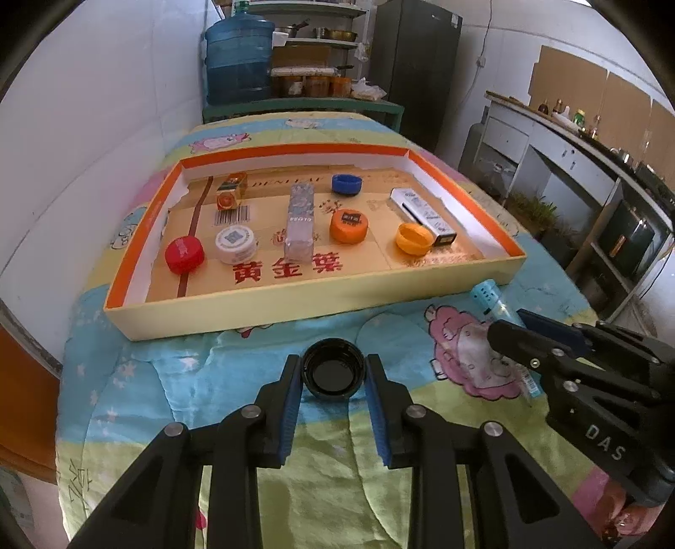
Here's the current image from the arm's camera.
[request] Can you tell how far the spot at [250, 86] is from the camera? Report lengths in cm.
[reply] The camera's distance to the spot at [250, 86] comes out to 69.4 cm.
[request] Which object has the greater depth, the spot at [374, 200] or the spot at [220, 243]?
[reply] As for the spot at [374, 200] and the spot at [220, 243], the farther away is the spot at [374, 200].
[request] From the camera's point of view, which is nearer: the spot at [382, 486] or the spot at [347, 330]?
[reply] Out of the spot at [382, 486] and the spot at [347, 330], closest to the camera is the spot at [382, 486].
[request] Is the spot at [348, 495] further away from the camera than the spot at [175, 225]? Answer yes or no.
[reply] No.
